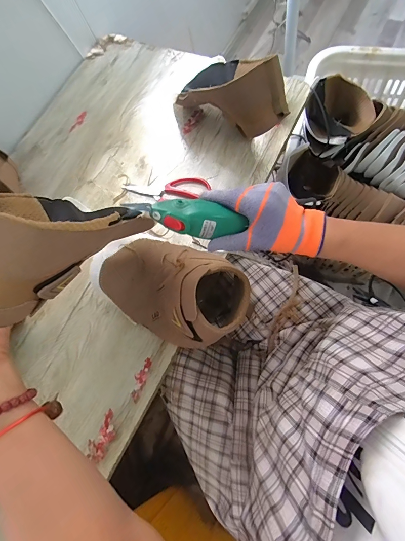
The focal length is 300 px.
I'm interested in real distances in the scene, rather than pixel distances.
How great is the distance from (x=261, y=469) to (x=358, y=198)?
75.1 centimetres

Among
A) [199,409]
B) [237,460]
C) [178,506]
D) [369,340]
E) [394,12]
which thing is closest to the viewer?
[369,340]

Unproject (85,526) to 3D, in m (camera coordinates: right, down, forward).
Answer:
(-0.098, 0.214, 0.271)

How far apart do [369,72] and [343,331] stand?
90.3cm

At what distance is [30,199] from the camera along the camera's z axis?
40.1 cm

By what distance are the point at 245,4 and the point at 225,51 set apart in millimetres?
289

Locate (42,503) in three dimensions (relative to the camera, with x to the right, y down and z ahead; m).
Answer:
(-0.129, 0.188, 0.262)

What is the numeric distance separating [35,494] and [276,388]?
0.291 metres

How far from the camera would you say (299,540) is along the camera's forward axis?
0.676 feet

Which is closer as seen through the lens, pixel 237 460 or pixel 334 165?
pixel 237 460

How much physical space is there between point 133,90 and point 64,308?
55.2 cm

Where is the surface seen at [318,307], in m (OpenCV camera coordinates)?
(0.201, 0.062, 0.508)

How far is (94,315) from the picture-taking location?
0.570 meters

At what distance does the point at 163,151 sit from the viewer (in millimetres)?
665

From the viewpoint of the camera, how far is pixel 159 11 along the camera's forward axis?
3.404 ft

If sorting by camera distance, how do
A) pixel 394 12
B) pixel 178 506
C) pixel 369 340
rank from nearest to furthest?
pixel 369 340 < pixel 178 506 < pixel 394 12

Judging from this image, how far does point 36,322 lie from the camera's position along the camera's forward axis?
592 millimetres

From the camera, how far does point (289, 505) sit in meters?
0.233

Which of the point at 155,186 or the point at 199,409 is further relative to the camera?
the point at 155,186

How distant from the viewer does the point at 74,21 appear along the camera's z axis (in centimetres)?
75.7

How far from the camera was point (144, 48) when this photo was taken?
0.789 m

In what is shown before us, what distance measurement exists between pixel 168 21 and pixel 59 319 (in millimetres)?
1135
